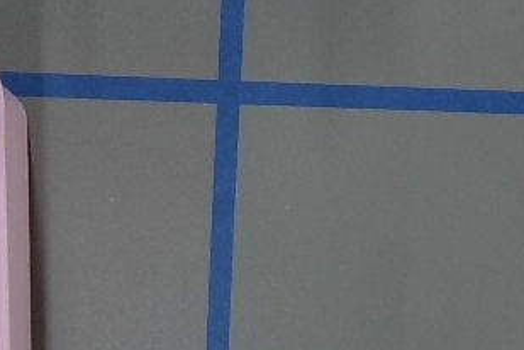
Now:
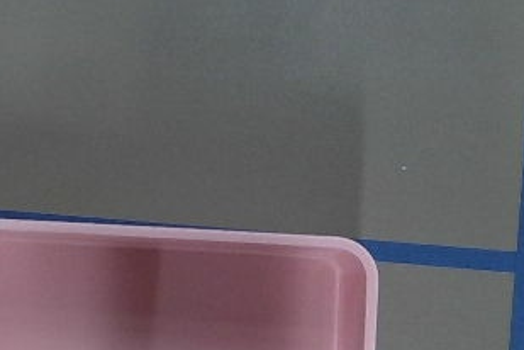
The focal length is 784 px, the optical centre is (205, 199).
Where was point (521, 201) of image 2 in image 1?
[220, 22]
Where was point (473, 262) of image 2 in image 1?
[172, 94]
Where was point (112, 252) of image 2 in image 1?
out of view
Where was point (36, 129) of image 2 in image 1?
out of view
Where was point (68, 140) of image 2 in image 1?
out of view
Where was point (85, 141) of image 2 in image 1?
out of view
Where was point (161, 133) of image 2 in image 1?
out of view
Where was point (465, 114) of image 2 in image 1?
out of view
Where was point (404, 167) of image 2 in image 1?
out of view
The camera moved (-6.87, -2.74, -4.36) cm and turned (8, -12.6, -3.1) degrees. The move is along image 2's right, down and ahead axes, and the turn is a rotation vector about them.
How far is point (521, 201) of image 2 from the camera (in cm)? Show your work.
In image 1: (220, 22)
Lens distortion: small
Corrected for the turn = (220, 22) rotated by (-8, 12.6, 3.1) degrees = (401, 137)
Parallax in x = 401 - 521 = -120 px
Pixels from centre = 401 - 205 = 196 px
Depth = (focal length × move right - pixels from centre × move ahead) / parallax = (784 × (-6.87) - 196 × (-4.36)) / (-120) = (-5386.08 - (-854.56)) / (-120) = -4531.52 / (-120) = 37.8 cm
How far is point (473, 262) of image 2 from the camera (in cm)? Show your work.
In image 1: (172, 94)
Lens distortion: small
Corrected for the turn = (172, 94) rotated by (-8, 12.6, 3.1) degrees = (348, 207)
Parallax in x = 348 - 473 = -125 px
Pixels from centre = 348 - 205 = 143 px
Depth = (focal length × move right - pixels from centre × move ahead) / parallax = (784 × (-6.87) - 143 × (-4.36)) / (-125) = (-5386.08 - (-623.48)) / (-125) = -4762.6 / (-125) = 38.1 cm
